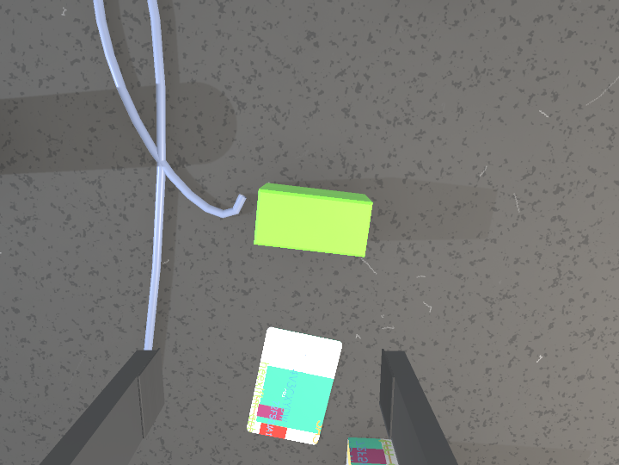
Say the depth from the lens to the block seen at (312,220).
Around 22.2 cm.
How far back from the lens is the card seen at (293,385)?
Around 28.8 cm.
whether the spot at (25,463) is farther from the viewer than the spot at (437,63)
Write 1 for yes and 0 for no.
1
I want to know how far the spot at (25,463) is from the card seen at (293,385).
Around 21.9 cm.
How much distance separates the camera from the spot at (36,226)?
Around 26.7 cm.
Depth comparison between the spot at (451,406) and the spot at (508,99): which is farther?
The spot at (451,406).
